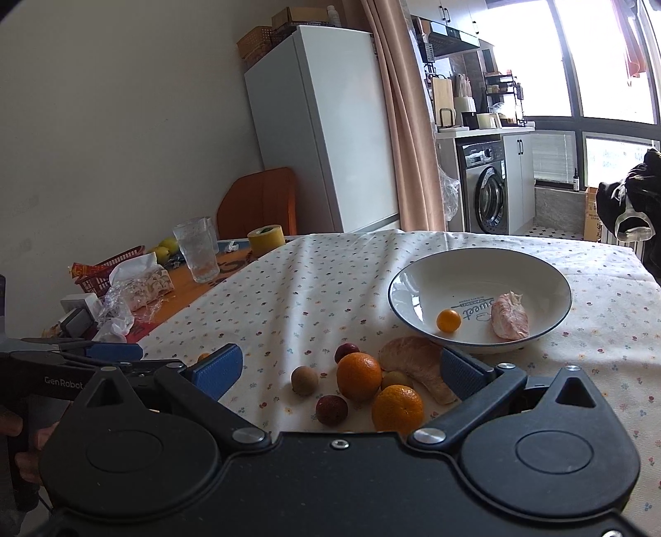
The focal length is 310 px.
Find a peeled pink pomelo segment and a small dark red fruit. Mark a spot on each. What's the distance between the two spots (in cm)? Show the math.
Peeled pink pomelo segment: at (508, 314), depth ≈ 27.0 cm
Small dark red fruit: at (331, 411), depth ≈ 22.7 cm
Difference across the image ≈ 18.6 cm
Depth difference = 27.0 − 22.7 = 4.3 cm
Total distance = √(difference across the image² + depth difference²) = √(18.6² + 4.3²) = 19.1 cm
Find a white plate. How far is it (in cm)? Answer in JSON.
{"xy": [462, 280], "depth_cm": 38.1}
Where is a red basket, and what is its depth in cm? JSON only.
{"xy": [97, 284], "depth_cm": 62.7}
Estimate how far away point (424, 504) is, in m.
0.038
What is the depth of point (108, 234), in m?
1.073
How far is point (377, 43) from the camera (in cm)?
107.7
